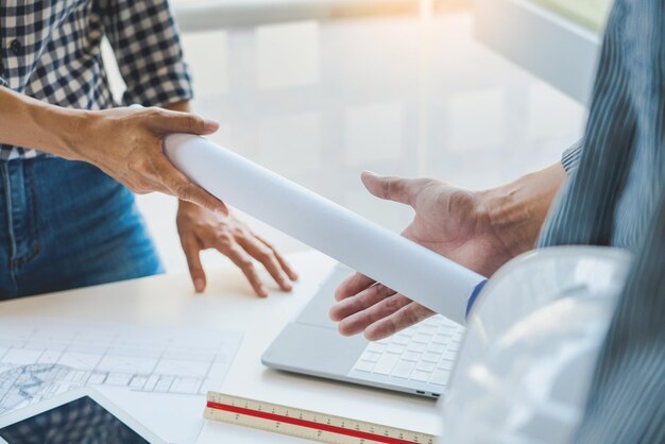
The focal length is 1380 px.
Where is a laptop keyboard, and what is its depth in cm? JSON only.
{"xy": [414, 353], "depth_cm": 152.7}
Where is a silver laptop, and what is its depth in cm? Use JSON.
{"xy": [361, 356], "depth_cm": 152.2}
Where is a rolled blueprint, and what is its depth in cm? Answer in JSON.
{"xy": [326, 226], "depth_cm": 134.7}
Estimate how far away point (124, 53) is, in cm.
188.4
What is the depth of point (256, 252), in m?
1.761
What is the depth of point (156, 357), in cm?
155.6
